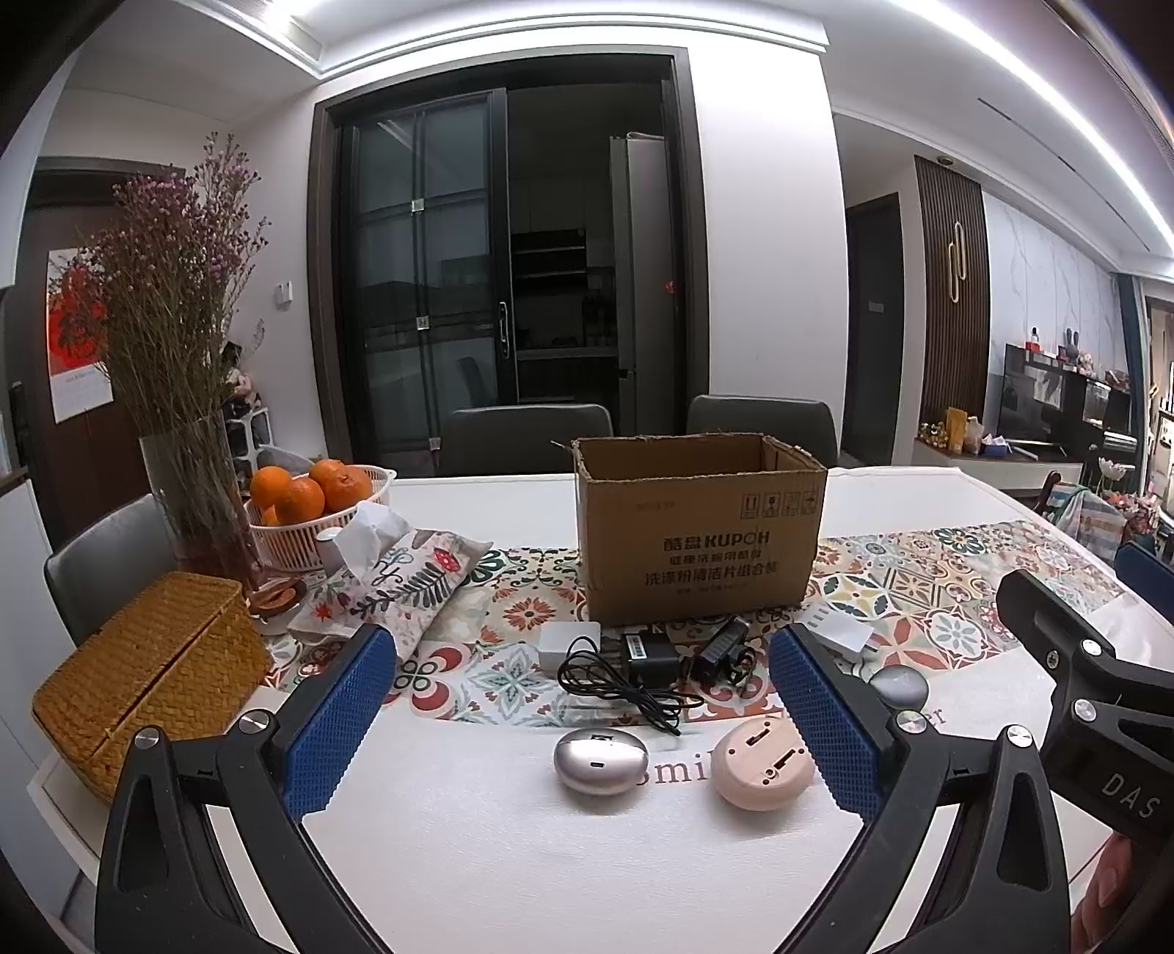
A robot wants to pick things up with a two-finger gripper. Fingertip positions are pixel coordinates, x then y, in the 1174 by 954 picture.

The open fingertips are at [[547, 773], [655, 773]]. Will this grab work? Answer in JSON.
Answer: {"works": true}

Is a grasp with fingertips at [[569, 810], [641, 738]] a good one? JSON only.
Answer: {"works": true}

